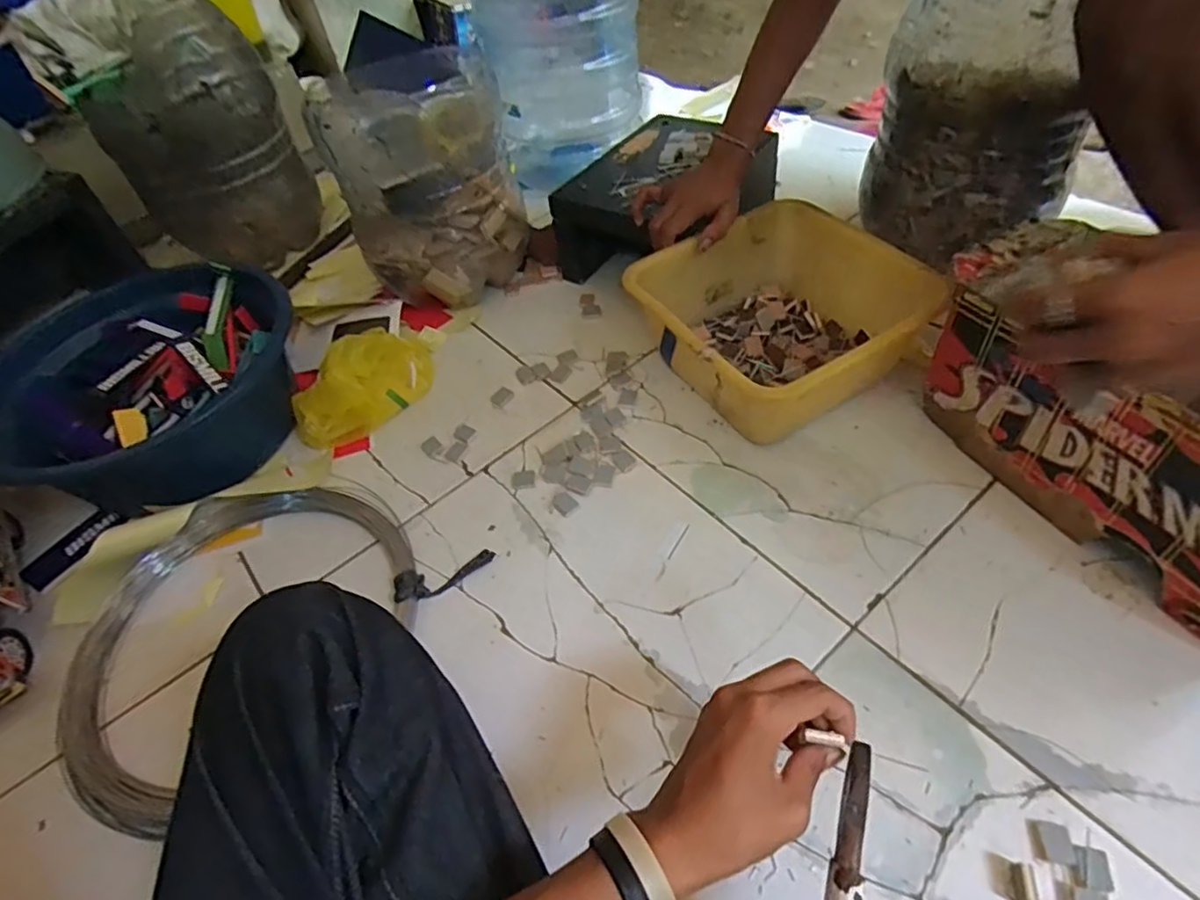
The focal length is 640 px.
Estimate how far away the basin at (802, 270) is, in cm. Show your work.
Opposite edges: (672, 372), (886, 244)
Real size ≈ 29.0 cm
Size in the image = √((886 − 672)² + (372 − 244)²) = 249 px
Depth = focal length × real size / size in the image = 640 × 29.0 / 249 = 74.5 cm
